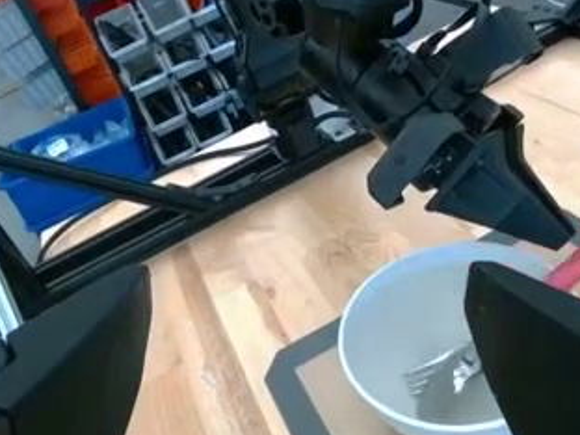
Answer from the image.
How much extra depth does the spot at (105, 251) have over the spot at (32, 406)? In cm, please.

64.6

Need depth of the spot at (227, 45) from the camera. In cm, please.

222.8

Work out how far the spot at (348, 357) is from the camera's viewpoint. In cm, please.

40.0

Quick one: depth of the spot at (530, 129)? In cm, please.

64.2

